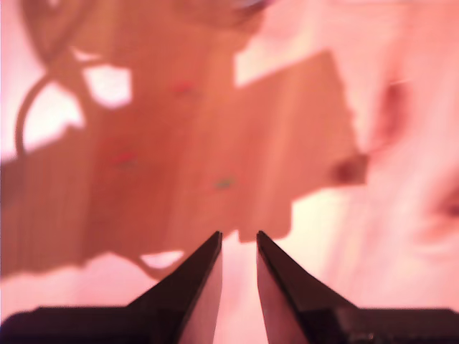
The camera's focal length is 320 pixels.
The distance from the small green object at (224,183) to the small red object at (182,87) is 54 mm.
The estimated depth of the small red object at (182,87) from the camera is 158 mm.
